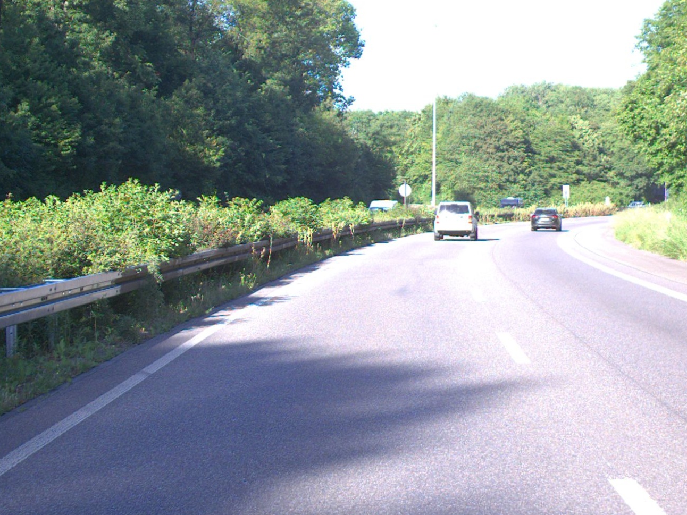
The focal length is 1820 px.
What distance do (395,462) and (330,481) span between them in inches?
35.3

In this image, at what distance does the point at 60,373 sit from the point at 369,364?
3.18 metres

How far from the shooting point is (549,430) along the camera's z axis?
41.2 ft

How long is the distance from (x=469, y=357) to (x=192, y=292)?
34.3 feet

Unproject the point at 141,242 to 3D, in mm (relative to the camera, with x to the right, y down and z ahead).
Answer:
(-2339, -180, 21217)

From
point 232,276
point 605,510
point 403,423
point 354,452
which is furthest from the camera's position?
point 232,276

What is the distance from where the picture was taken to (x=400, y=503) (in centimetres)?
937

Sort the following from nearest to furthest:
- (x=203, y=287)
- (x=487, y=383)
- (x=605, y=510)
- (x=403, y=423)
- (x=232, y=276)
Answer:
(x=605, y=510)
(x=403, y=423)
(x=487, y=383)
(x=203, y=287)
(x=232, y=276)

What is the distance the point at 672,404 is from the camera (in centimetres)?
1421

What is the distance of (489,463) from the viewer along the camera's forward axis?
35.7 feet

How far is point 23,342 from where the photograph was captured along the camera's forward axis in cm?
1760

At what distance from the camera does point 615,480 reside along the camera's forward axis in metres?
10.1

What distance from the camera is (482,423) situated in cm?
1287

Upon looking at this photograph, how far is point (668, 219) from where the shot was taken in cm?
7088

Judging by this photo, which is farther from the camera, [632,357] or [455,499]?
[632,357]

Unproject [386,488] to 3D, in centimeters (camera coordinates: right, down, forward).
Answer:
(23, 125, 990)

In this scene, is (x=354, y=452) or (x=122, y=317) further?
(x=122, y=317)

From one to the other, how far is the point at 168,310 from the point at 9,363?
6.83 metres

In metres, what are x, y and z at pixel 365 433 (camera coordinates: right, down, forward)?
(0.15, 1.18, 12.31)

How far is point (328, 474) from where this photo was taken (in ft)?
34.4

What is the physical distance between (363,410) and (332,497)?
414 cm

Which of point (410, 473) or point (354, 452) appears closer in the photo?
point (410, 473)

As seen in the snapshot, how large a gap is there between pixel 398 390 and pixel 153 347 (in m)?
4.86
